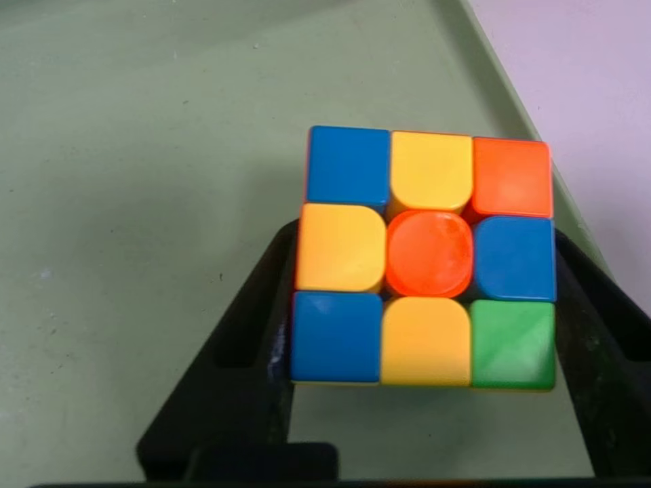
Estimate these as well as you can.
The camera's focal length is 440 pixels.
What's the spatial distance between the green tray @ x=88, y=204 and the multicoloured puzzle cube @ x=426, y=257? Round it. About 12 centimetres apart.
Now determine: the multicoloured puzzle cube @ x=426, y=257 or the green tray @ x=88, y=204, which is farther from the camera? The green tray is further.
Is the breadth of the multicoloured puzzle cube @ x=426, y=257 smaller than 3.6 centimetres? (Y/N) N
